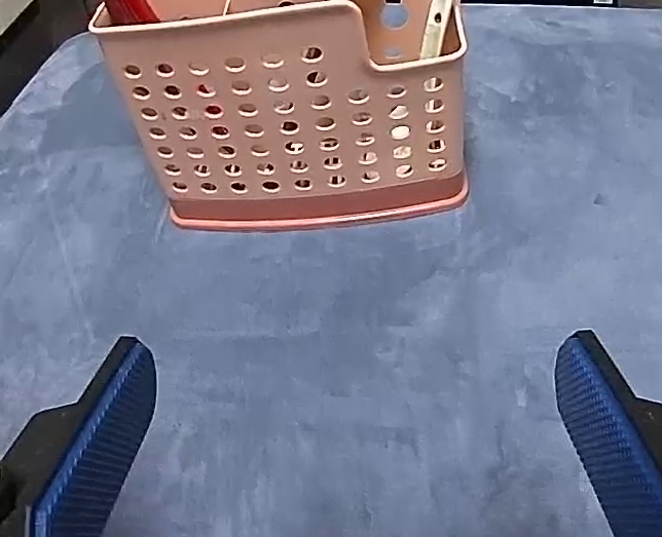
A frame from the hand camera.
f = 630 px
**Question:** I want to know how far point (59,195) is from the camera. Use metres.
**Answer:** 0.433 m.

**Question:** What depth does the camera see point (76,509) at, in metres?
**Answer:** 0.081 m.

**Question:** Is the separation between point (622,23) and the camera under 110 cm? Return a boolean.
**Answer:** True

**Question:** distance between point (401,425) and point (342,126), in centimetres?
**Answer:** 15.3 cm.

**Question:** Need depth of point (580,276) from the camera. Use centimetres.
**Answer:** 32.7 cm.

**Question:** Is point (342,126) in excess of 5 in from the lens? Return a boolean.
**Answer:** True

